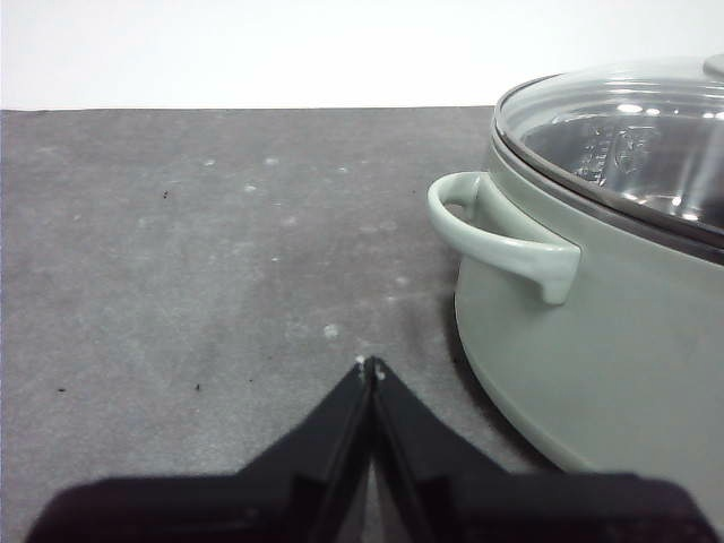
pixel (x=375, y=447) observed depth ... 113 mm
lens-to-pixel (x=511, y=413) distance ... 238 mm
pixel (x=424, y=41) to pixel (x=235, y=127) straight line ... 284 mm
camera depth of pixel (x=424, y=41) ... 709 mm
